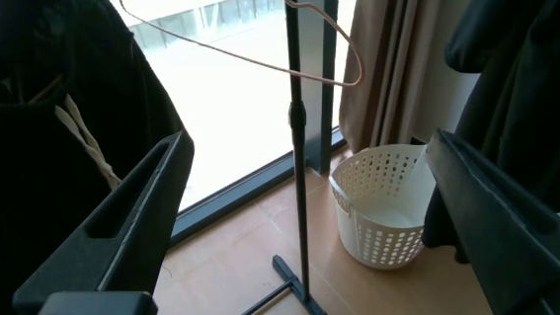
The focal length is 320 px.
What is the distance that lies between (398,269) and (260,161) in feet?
2.310

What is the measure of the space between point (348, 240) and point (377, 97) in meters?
0.582

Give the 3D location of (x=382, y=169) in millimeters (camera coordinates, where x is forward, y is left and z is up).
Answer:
(1224, -393, -45)

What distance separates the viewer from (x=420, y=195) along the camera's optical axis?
4.046 feet

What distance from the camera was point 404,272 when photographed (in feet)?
3.733

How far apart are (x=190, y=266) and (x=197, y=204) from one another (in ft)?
0.760

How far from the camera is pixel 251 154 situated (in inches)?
57.39

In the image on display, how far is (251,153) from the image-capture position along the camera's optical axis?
4.795 ft

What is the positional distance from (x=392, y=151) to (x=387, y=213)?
0.260 metres

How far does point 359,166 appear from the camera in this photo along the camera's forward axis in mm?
1188

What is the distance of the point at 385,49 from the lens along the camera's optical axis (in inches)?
45.87

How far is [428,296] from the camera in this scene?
1.079 m

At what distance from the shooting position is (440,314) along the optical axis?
1048 mm

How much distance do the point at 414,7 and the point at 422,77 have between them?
0.285m

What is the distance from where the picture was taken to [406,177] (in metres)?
1.219

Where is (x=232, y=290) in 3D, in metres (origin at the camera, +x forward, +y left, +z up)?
(1.081, 0.156, -0.444)

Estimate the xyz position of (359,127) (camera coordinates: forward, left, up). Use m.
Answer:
(1.382, -0.341, 0.128)

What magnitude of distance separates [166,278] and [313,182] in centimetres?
68.2
